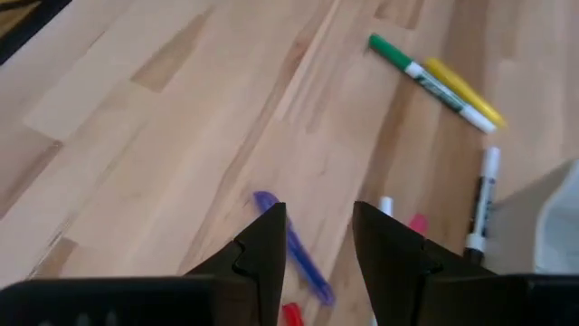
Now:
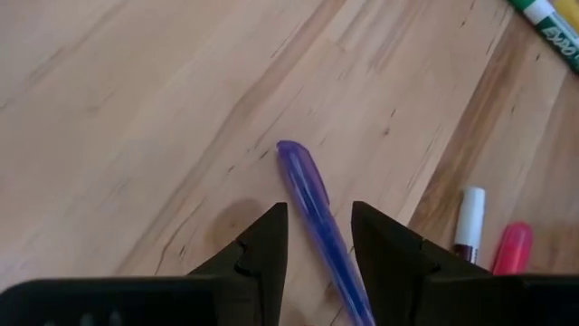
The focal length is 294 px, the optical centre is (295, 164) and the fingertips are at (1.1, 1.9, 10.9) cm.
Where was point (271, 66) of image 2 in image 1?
[243, 144]
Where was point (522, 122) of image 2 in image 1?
[415, 147]
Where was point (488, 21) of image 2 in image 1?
[383, 82]
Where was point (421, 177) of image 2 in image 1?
[350, 199]
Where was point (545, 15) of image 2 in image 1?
[419, 73]
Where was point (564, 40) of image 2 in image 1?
[433, 87]
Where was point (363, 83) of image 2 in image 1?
[304, 143]
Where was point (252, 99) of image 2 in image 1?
[234, 168]
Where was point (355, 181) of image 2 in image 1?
[306, 210]
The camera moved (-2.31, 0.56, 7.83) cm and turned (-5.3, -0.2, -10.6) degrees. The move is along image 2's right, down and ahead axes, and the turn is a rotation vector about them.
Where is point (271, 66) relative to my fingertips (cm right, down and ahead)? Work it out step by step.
Same point in image 1: (243, 144)
Lens distortion: small
With the camera's turn undone = (243, 144) rotated by (5.3, 0.2, 10.6) degrees = (251, 107)
Parallax in y = 107 − 66 = 41 px
Pixels from centre = 107 − 164 = -57 px
Depth = (focal length × move down − pixels from centre × move ahead) ÷ parallax = (294 × 0.56 − (-57) × 7.83) ÷ 41 = (164.64 − (-446.31)) ÷ 41 = 610.95 ÷ 41 = 14.9 cm
Right of the camera = (x − centre x) × depth ÷ focal length = (271 − 295) × 14.9 ÷ 294 = -1.2 cm
Down from the camera = (y − centre y) × depth ÷ focal length = (66 − 164) × 14.9 ÷ 294 = -5.0 cm
Offset = (right, down, depth) − fingertips = (-1.2, -5.0, 14.9) − (1.1, 1.9, 10.9) = (-2.3, -6.9, 4.0) cm
Is that point where the fingertips would close? no
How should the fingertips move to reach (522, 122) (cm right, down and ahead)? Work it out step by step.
Same point in image 1: (415, 147)
Lens distortion: small
With the camera's turn undone = (415, 147) rotated by (5.3, 0.2, 10.6) degrees = (421, 142)
Parallax in x = 421 − 522 = -101 px
Pixels from centre = 421 − 295 = 126 px
Depth = (focal length × move right − pixels from centre × move ahead) ÷ parallax = (294 × (-2.31) − 126 × 7.83) ÷ (-101) = (-679.14 − 986.58) ÷ (-101) = -1665.72 ÷ (-101) = 16.5 cm
Right of the camera ≈ 12.9 cm
Down from the camera ≈ -2.4 cm
Offset = (right, down, depth) − fingertips = (12.9, -2.4, 16.5) − (1.1, 1.9, 10.9) = (11.8, -4.3, 5.6) cm
Is that point where the fingertips would close? no
